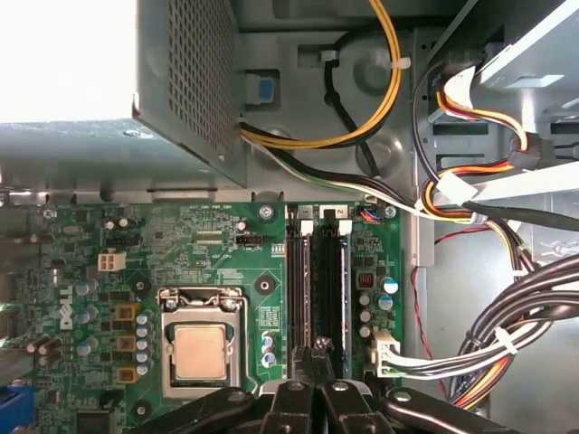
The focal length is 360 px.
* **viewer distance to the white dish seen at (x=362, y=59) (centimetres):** White dish not visible
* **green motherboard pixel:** (x=217, y=249)
